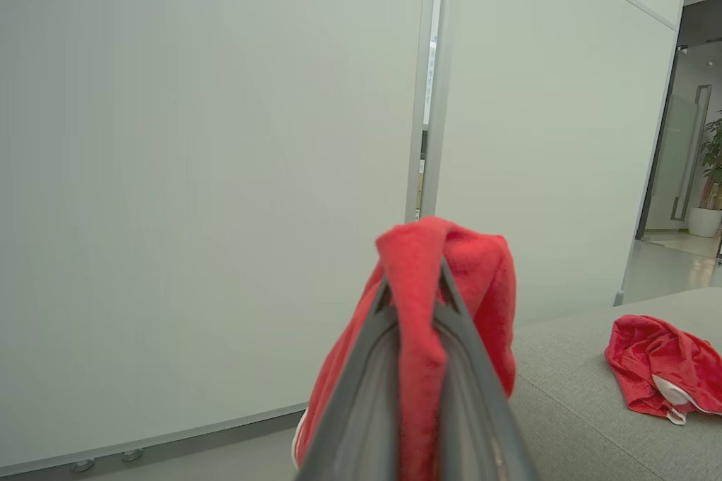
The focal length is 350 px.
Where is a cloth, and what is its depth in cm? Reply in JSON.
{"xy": [675, 375], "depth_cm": 44.6}
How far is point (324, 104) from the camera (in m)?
0.69
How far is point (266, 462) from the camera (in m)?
0.73
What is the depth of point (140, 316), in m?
0.62
